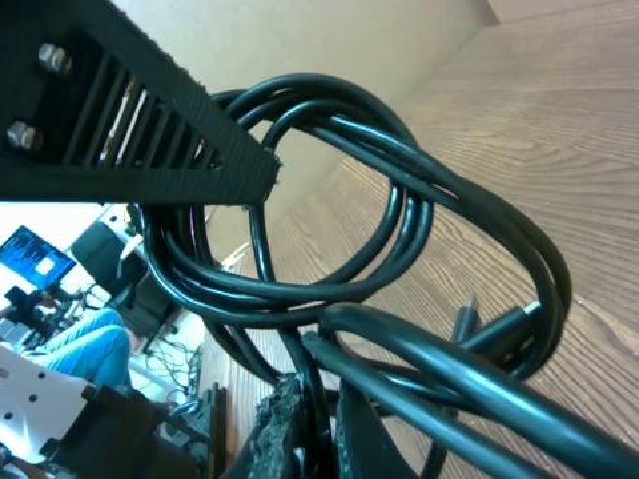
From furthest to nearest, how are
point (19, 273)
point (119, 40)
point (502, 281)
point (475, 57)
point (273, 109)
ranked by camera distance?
point (19, 273)
point (475, 57)
point (502, 281)
point (273, 109)
point (119, 40)

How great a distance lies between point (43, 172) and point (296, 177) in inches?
32.04

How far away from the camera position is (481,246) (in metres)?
0.419

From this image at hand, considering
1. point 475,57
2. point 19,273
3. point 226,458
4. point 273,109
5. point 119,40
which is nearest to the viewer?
point 119,40

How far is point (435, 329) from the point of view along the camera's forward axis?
385 millimetres

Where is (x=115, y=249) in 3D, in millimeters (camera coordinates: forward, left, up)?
(3504, 1632, -79)

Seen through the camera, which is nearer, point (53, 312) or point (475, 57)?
point (475, 57)

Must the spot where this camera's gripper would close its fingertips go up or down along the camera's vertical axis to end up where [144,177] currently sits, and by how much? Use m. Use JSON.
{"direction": "up", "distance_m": 0.051}

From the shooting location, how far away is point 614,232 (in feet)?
1.060

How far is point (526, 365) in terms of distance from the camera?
125mm

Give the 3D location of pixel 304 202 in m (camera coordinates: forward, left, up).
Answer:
(0.901, 0.031, 0.076)

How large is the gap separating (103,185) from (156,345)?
11.801ft

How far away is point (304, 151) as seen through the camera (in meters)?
0.902

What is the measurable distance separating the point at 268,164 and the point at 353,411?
78 mm

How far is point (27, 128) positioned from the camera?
0.357ft

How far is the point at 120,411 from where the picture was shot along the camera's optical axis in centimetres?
38.2

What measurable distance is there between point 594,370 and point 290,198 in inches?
28.58

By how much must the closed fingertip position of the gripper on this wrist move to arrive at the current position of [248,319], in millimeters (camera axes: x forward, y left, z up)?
(27, 23, 12)

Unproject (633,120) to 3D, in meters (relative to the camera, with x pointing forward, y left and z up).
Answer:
(0.390, -0.293, 0.111)

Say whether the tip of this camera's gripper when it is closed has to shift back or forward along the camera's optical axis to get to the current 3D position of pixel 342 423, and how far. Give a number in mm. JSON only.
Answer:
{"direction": "back", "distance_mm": 24}

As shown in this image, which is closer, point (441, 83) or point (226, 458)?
point (226, 458)

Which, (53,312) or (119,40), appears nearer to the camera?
(119,40)

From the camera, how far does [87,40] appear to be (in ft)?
0.359

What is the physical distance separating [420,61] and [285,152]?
1.100ft

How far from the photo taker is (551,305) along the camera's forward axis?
122 mm

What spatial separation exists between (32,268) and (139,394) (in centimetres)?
241.7

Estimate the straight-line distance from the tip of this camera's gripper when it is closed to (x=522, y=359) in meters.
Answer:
0.064
